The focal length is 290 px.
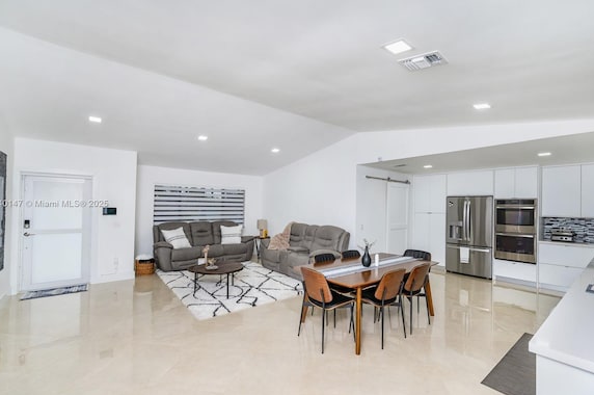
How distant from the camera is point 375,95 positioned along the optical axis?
3.18m

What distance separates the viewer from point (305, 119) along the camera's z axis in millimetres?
4964

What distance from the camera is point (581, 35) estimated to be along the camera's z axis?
1641 mm

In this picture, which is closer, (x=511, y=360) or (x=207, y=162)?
(x=511, y=360)

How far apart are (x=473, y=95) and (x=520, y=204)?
346 centimetres

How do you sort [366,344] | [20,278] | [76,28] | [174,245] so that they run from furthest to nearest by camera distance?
[174,245], [20,278], [366,344], [76,28]

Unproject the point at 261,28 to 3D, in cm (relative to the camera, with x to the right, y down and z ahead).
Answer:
(-24, -114, 201)

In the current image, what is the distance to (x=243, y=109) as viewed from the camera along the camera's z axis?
4.43m

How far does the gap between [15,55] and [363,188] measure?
5131 mm

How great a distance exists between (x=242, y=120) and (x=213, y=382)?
3.64m

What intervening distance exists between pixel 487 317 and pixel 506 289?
1683mm

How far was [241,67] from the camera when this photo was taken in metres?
2.72

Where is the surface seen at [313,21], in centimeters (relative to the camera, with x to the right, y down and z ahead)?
(11, -111, 186)

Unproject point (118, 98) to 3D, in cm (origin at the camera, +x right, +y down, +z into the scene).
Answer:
(-219, -122, 371)

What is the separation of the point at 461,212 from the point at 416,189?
4.04ft

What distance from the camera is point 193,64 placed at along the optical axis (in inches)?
109

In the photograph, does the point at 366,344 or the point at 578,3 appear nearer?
the point at 578,3

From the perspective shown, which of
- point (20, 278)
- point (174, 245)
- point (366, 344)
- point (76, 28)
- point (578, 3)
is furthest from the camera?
point (174, 245)

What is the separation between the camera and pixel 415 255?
426 centimetres

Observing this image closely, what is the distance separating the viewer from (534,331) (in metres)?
3.30

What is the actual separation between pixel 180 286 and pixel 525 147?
5.72m

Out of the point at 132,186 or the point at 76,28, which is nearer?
the point at 76,28

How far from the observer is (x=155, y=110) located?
164 inches
